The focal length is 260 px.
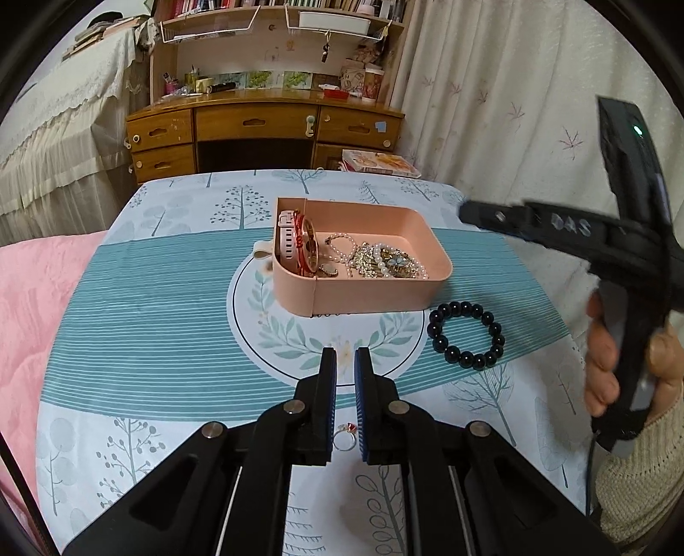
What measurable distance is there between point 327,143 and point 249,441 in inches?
42.97

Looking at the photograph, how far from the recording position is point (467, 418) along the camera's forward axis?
0.624ft

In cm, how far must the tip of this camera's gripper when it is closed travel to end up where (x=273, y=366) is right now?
9.3

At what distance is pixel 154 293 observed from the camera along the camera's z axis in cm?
22.5

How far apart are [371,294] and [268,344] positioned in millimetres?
100

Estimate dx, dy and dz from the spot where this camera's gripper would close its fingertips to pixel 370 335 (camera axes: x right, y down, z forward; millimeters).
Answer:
(28, 6, 107)

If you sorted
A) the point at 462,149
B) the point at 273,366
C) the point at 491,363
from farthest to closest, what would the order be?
the point at 462,149 > the point at 491,363 > the point at 273,366

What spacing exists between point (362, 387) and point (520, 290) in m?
0.346

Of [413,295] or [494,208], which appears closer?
[494,208]

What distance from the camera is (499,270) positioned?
344mm

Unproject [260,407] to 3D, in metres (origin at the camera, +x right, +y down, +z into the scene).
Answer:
(-0.060, 0.088, 0.177)

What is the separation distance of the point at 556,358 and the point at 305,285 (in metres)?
0.323

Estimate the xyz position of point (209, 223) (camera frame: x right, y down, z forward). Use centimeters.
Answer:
(-17.5, -8.8, 31.1)

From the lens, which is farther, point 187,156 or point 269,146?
point 269,146

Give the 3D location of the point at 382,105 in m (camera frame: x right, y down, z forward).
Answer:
(0.191, -0.833, 0.968)

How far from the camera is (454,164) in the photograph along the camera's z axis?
2.329 ft

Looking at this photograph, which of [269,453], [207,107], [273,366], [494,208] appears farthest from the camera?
[207,107]

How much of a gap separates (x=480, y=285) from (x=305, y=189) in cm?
30.0

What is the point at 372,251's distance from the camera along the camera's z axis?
0.292 meters

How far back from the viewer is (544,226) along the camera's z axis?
98 mm

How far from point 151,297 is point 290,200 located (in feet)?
0.617

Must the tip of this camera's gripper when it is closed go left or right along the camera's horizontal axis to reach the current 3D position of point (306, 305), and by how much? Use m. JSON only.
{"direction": "left", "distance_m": 0.030}

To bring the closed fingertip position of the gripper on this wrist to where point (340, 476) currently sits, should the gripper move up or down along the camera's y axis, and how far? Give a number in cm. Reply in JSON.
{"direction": "down", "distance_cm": 9.6}

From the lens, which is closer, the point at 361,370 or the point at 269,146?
the point at 361,370

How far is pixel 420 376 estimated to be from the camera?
0.705 feet

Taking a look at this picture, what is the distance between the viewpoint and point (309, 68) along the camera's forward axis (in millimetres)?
1053

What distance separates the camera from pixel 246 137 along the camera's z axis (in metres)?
0.867
